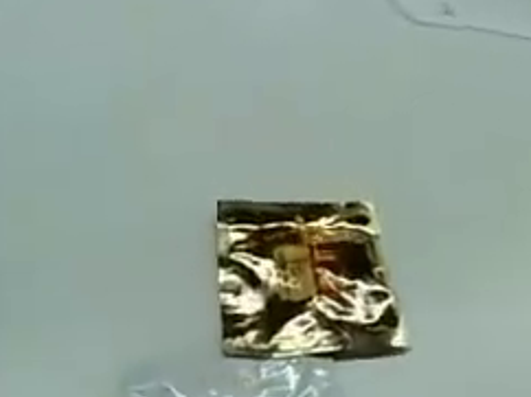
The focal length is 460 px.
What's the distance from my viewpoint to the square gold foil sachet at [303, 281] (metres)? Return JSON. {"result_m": 0.164}
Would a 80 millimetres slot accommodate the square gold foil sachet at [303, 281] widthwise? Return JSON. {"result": true}
